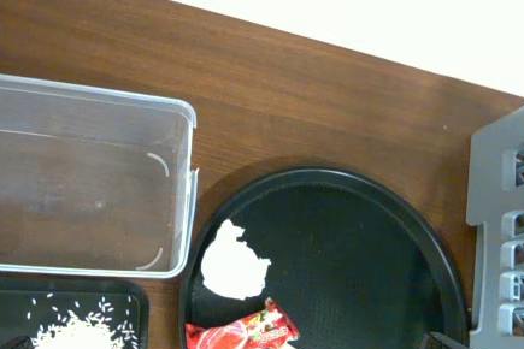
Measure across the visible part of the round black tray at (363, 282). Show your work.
Actual size ≈ 36.2 cm
Edge pixels: (199, 237), (465, 338)
Apparent size = √((465 − 199)² + (338 − 237)²) = 285 px
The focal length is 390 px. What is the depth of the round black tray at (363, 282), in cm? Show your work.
Depth = focal length × actual size ÷ apparent size = 390 × 36.2 ÷ 285 = 49.5 cm
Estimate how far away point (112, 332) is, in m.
0.42
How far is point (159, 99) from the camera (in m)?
0.40
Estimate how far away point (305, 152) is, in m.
0.54
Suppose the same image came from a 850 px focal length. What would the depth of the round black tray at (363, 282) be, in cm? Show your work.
Depth = focal length × actual size ÷ apparent size = 850 × 36.2 ÷ 285 = 108.0 cm
